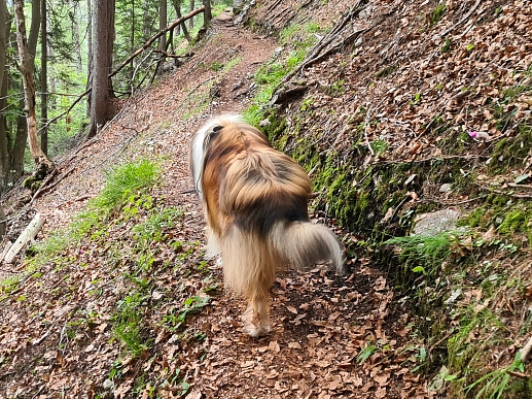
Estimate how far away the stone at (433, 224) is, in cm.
390.8
